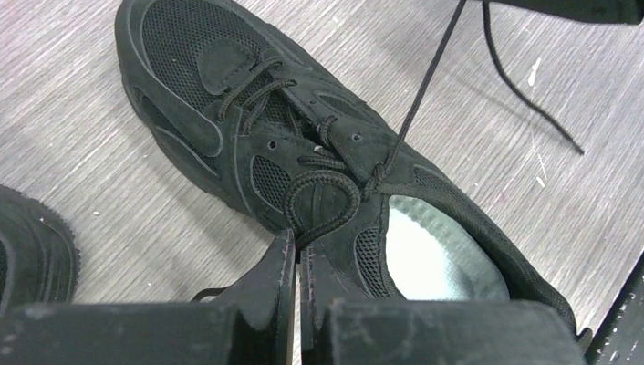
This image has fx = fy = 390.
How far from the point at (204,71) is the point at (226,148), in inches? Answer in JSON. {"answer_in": 1.5}
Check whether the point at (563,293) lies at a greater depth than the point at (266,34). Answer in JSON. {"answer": true}
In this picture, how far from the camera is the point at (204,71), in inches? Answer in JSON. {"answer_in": 7.4}
